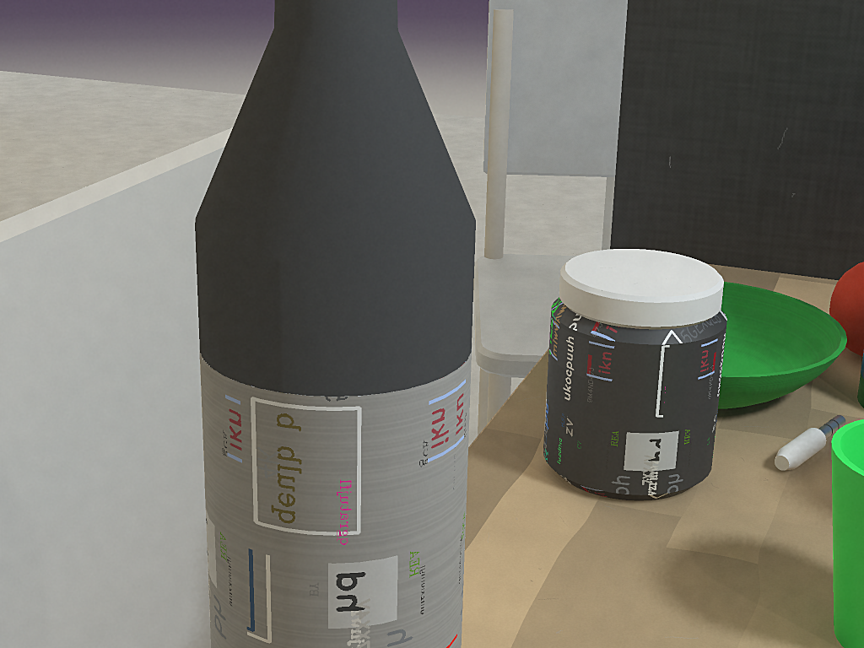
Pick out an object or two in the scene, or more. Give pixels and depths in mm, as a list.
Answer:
- jar (634, 373): 592 mm

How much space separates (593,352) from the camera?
1.958 ft

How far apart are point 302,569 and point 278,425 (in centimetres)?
4.2

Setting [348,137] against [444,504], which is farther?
[444,504]

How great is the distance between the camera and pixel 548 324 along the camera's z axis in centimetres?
175.7

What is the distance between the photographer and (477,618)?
52.6 centimetres

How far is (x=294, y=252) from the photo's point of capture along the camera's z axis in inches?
13.24

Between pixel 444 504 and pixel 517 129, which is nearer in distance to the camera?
pixel 444 504

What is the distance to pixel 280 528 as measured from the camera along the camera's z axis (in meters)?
0.363

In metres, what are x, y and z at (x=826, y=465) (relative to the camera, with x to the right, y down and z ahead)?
(0.190, 0.068, 0.659)

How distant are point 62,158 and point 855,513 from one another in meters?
4.227

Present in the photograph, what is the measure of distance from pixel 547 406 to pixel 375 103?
319 mm

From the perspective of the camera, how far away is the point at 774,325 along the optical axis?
0.782 meters

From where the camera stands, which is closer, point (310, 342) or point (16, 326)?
point (310, 342)

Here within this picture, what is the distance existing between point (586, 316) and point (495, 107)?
4.492ft

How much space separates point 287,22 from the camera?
342 mm

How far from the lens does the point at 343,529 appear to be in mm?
361

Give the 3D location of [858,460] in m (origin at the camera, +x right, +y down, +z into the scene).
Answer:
(0.162, 0.052, 0.519)
